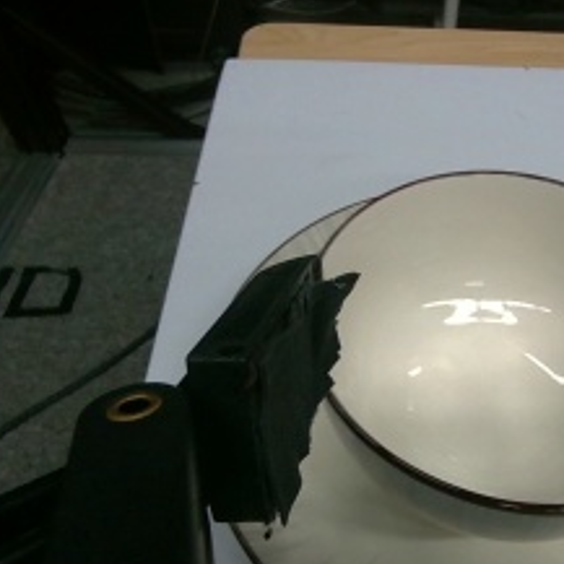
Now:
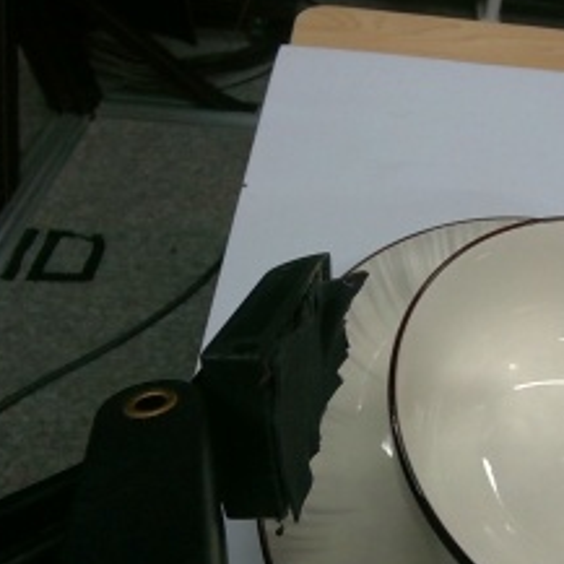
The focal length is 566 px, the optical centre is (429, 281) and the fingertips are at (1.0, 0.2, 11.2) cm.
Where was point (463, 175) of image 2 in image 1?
[401, 162]
